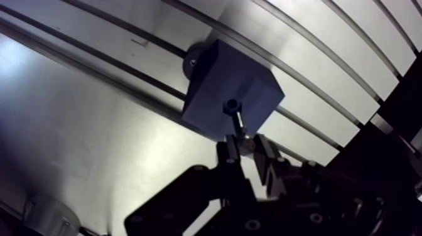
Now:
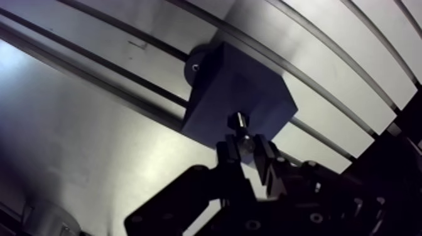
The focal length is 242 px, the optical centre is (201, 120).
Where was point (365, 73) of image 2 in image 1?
[348, 66]
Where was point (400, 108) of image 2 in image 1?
[383, 99]
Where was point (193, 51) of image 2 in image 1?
[190, 49]
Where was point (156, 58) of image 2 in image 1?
[156, 54]
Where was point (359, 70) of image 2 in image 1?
[342, 64]
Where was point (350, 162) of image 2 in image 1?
[338, 151]
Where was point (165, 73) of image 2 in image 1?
[164, 68]
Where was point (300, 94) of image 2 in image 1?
[287, 85]
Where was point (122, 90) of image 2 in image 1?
[124, 84]
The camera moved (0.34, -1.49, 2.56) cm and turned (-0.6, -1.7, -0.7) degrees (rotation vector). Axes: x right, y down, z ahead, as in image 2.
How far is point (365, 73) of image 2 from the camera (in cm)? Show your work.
In image 1: (348, 66)
Lens distortion: too large to triangulate
Depth ≈ 24.0 cm
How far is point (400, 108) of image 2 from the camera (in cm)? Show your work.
In image 1: (383, 99)
Lens distortion: too large to triangulate
Depth ≈ 24.8 cm
